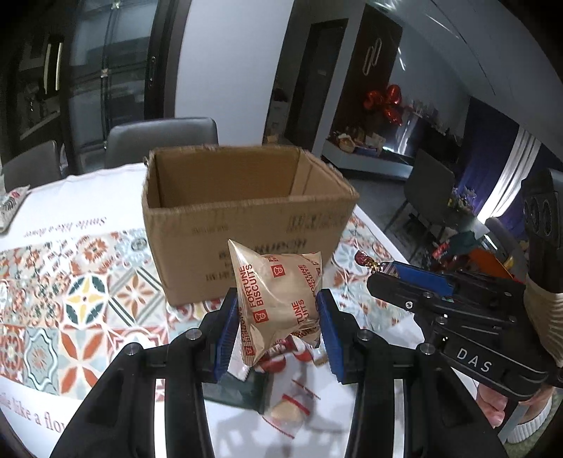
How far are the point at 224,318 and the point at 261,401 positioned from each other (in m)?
0.168

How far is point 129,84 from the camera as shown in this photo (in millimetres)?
850

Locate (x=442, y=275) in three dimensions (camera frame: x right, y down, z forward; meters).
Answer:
(0.127, 0.028, 0.132)

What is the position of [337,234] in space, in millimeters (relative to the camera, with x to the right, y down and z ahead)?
(75, -7, 274)

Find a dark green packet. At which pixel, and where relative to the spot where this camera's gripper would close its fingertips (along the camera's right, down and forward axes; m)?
(239, 387), offset (-0.042, 0.123, 0.059)

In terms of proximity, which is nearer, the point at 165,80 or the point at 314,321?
the point at 314,321

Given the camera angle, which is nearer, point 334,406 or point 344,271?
point 334,406

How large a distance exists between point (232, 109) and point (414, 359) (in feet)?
4.711

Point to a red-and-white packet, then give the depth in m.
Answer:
[287, 404], 0.185 m

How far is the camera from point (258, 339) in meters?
0.106

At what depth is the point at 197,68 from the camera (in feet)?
2.898

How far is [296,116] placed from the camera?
9.976ft

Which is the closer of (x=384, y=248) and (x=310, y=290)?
(x=310, y=290)

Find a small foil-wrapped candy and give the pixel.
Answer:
[362, 259]

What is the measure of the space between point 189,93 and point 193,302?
1254 millimetres

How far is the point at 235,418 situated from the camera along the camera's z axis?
0.557ft

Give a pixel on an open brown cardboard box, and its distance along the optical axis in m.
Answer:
[246,211], 0.187 m

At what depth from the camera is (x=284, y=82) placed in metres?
3.001

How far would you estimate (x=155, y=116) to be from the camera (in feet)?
3.416

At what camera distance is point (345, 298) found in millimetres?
320

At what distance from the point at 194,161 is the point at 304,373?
1.021 ft
